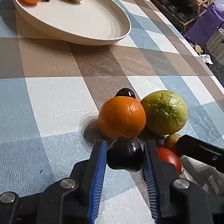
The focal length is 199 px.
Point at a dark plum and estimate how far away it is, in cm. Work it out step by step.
Pixel: (125, 154)
Opposite edges: (123, 169), (127, 137)
Span in the image = √((127 - 123)² + (169 - 137)²) = 32 px
Real span ≈ 2.1 cm
Depth = focal length × real span / span in the image = 199 × 2.1 / 32 = 13.1 cm
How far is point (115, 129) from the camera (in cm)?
18.1
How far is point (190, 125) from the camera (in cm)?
29.7
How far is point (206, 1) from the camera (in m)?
1.639
